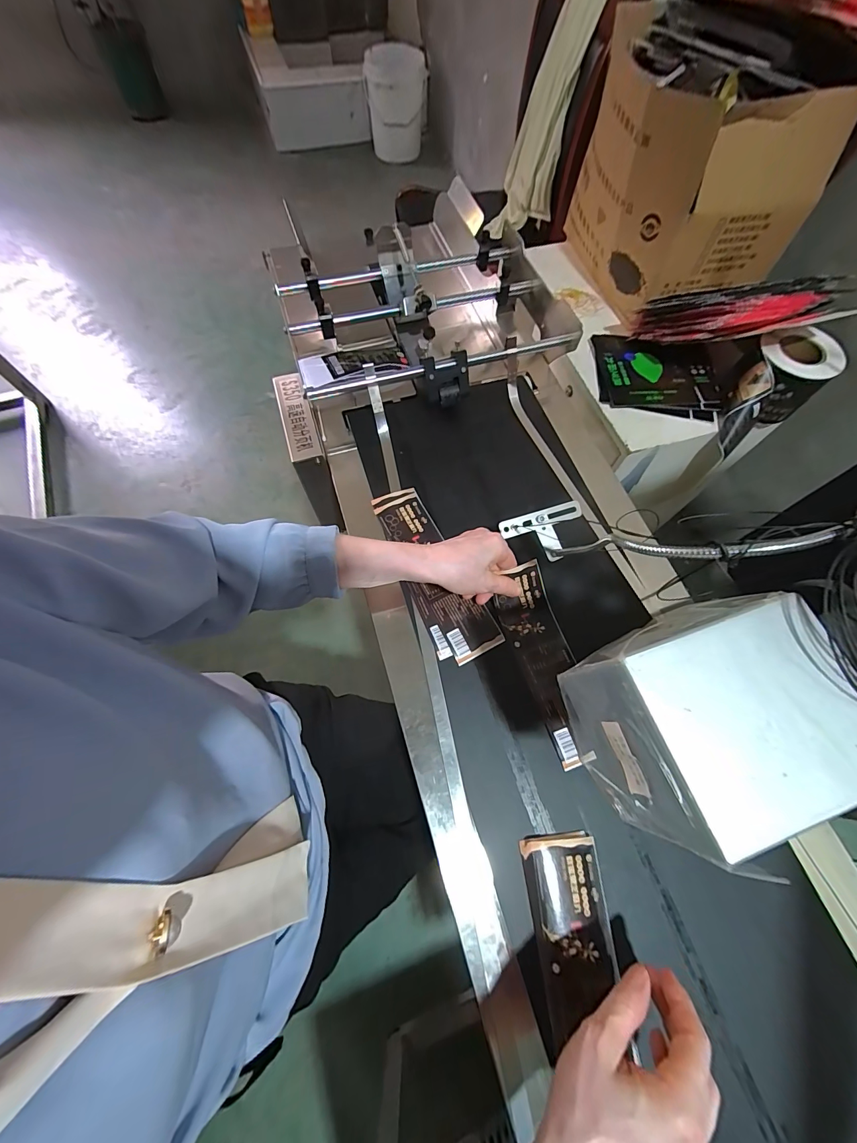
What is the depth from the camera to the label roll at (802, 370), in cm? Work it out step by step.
Edge pixels: (780, 332), (780, 423)
Real size across the line of sight ~ 17.9 cm
Apparent size = 423 - 332 = 91 px
Focal length ~ 380 px
Depth = focal length * real size / apparent size = 380 * 17.9 / 91 = 74.7 cm
